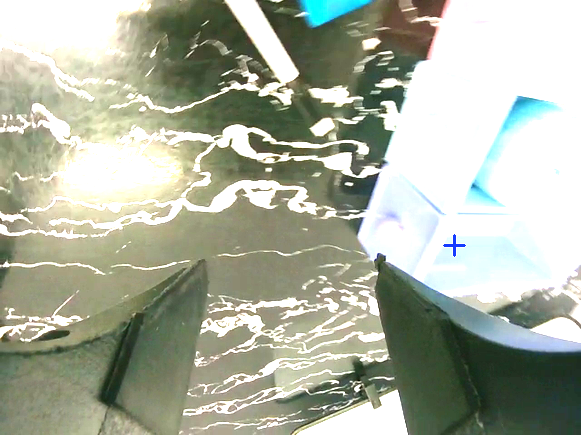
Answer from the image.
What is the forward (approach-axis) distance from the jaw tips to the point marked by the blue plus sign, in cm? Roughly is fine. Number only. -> 11
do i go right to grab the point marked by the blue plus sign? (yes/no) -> yes
